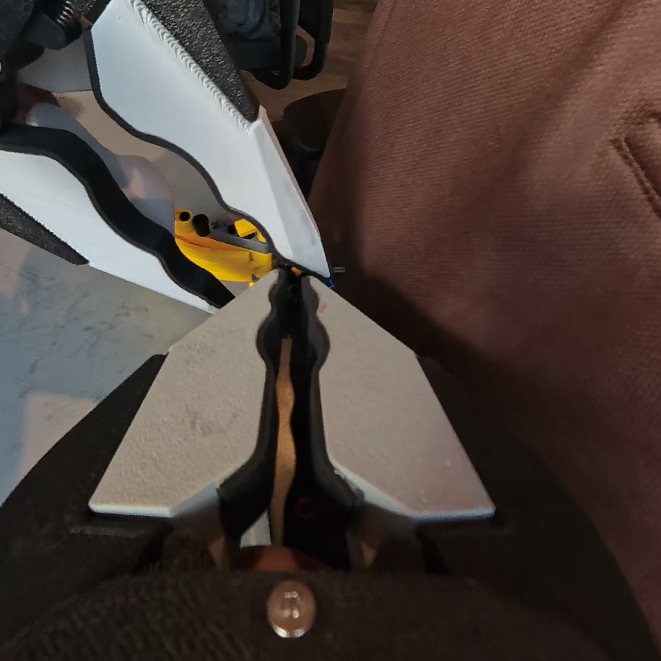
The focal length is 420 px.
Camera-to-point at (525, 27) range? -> 0.130 metres
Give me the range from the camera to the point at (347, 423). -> 0.080 metres
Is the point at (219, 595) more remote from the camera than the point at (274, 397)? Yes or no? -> no
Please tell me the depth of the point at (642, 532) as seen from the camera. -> 0.112 metres
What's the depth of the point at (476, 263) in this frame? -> 0.145 metres
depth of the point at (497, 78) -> 0.137 metres
